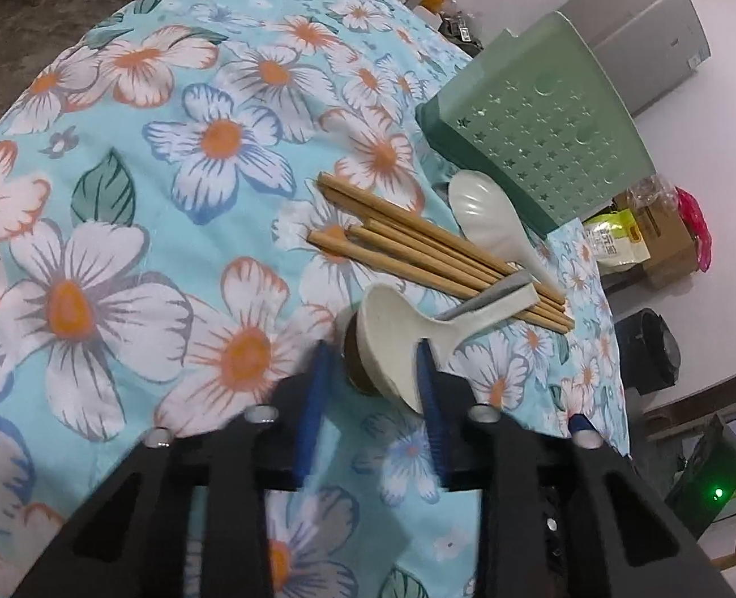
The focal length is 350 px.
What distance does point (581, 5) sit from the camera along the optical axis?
1.222 m

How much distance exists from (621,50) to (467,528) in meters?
2.174

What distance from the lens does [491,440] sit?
0.072m

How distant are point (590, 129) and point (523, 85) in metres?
0.070

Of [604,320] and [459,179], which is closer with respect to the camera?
[459,179]

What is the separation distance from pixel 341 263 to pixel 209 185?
0.062 metres

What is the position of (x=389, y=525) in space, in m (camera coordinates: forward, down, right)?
(0.111, 0.086, 0.007)

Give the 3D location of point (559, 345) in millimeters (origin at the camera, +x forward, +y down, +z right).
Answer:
(250, 41, 154)

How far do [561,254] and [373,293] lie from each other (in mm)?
293

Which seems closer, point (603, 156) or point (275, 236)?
point (275, 236)

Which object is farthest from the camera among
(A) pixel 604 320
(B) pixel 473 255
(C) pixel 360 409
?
(A) pixel 604 320

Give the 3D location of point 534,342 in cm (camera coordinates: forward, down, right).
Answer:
(21.9, 3.2, 11.3)

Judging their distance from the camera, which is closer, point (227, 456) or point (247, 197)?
point (227, 456)

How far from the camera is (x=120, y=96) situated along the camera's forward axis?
9.5cm

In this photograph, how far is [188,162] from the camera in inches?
4.27

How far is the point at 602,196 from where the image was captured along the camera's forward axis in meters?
0.263

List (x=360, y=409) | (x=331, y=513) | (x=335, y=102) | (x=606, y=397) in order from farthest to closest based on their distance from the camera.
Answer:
(x=606, y=397), (x=335, y=102), (x=360, y=409), (x=331, y=513)

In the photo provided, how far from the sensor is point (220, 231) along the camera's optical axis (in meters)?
0.112

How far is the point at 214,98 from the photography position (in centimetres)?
12.2

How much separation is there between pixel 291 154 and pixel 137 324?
0.333ft

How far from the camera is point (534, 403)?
0.196 meters

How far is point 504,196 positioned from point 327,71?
0.486 ft

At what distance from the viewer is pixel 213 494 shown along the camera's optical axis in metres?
0.055
